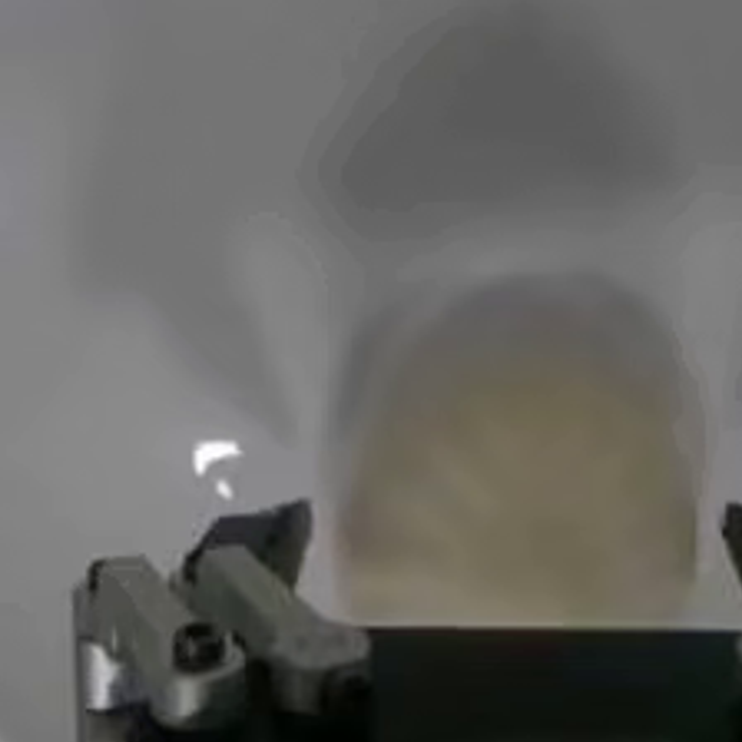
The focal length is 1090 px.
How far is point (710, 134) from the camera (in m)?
0.255
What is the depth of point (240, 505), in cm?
25.2
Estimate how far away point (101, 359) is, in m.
0.246
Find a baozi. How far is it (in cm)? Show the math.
Location: (518, 468)
Edges: (339, 450), (703, 450)
Size in the image = 703 - 339 = 364 px
Physical size ≈ 8.6 cm
Distance = focal length × physical size / size in the image = 1090 × 8.6 / 364 = 25.8 cm
